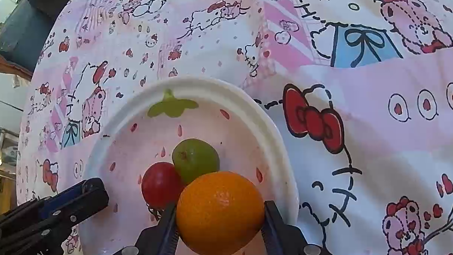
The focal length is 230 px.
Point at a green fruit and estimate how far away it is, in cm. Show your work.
Location: (194, 156)
Opposite edges: (175, 166), (214, 149)
Size in the image = sqrt((214 - 175)^2 + (166 - 149)^2) = 43 px
True size ≈ 2.9 cm
Distance from the camera = focal length * true size / size in the image = 230 * 2.9 / 43 = 15.5 cm
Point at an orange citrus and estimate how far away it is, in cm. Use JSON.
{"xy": [219, 207], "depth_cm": 9.6}
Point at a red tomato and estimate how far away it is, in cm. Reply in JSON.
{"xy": [161, 183], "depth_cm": 15.6}
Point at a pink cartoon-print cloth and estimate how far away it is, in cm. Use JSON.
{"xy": [375, 26], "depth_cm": 11.5}
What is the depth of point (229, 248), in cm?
9.9
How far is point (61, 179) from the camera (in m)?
0.248
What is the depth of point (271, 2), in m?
0.161
